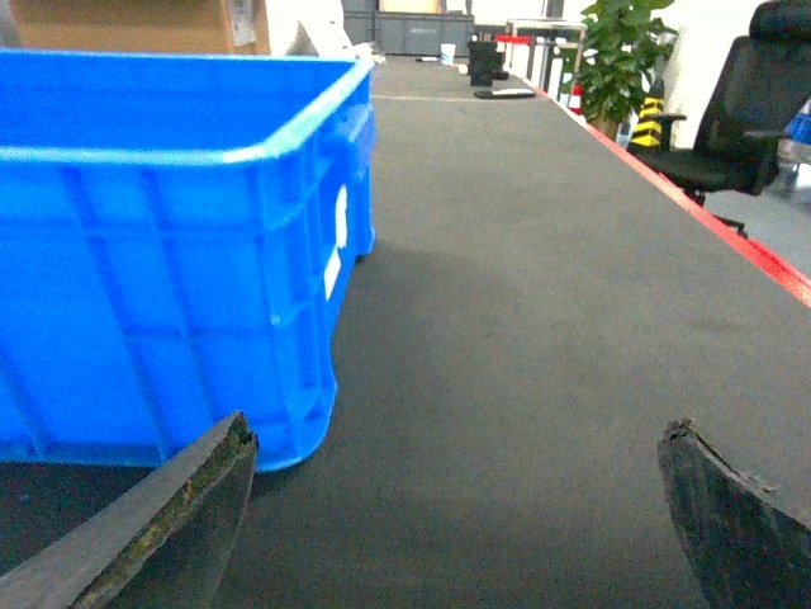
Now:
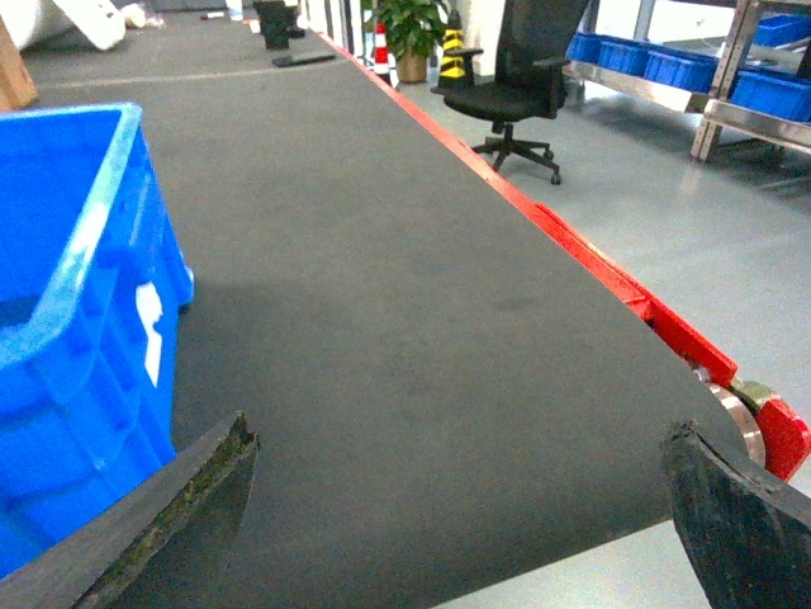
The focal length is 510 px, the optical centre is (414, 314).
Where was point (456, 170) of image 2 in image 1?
[655, 198]
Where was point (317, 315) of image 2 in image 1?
[487, 290]
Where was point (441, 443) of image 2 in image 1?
[609, 437]
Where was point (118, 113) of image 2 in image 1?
[353, 62]
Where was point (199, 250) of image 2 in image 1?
[382, 220]
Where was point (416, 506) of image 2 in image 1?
[570, 492]
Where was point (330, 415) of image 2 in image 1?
[486, 379]
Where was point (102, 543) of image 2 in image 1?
on the gripper
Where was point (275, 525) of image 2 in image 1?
[410, 464]
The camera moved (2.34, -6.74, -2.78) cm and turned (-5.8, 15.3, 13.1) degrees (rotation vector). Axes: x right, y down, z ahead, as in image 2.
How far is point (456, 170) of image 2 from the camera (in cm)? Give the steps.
Match in image 1: (655, 198)
Lens distortion: small
With the camera's turn undone = (655, 198) rotated by (5.8, -15.3, -13.1) degrees = (474, 119)
Disparity in y = 119 - 170 = -51 px
Pixels from centre = 119 - 314 = -195 px
Depth = (focal length * move down - pixels from centre * move ahead) / disparity = (510 * (-6.74) - (-195) * (-2.78)) / (-51) = (-3437.4 - 542.1) / (-51) = -3979.5 / (-51) = 78.0 cm
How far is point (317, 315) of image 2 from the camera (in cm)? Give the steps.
Match in image 1: (487, 290)
Lens distortion: small
With the camera's turn undone = (487, 290) rotated by (5.8, -15.3, -13.1) degrees = (338, 238)
Disparity in y = 238 - 315 = -77 px
Pixels from centre = 238 - 314 = -76 px
Depth = (focal length * move down - pixels from centre * move ahead) / disparity = (510 * (-6.74) - (-76) * (-2.78)) / (-77) = (-3437.4 - 211.28) / (-77) = -3648.68 / (-77) = 47.4 cm
